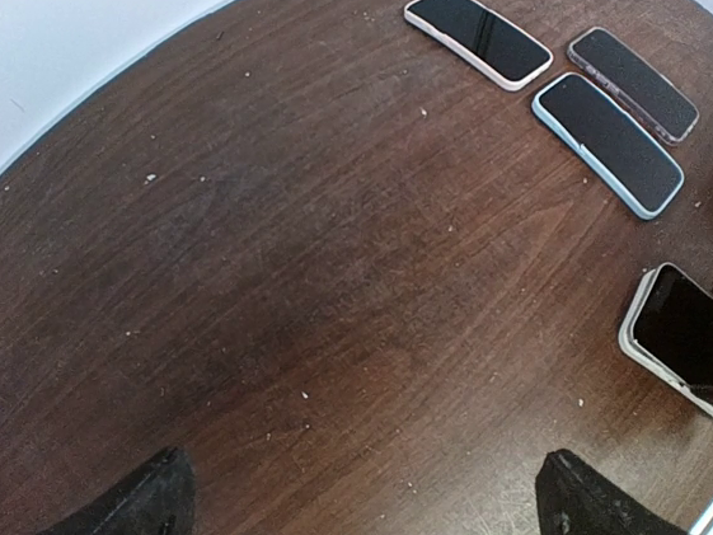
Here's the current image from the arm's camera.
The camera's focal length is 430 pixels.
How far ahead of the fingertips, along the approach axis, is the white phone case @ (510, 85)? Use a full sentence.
Ignoring sideways offset, the white phone case @ (510, 85) is ahead of the fingertips along the tool axis by 0.329 meters.
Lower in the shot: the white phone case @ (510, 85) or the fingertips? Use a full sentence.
The fingertips are lower in the shot.
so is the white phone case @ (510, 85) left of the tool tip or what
No.
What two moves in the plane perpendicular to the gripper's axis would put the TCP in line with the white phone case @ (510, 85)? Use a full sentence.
To center the white phone case @ (510, 85) on the tool axis, the gripper moves 0.132 meters to the right and 0.085 meters up.
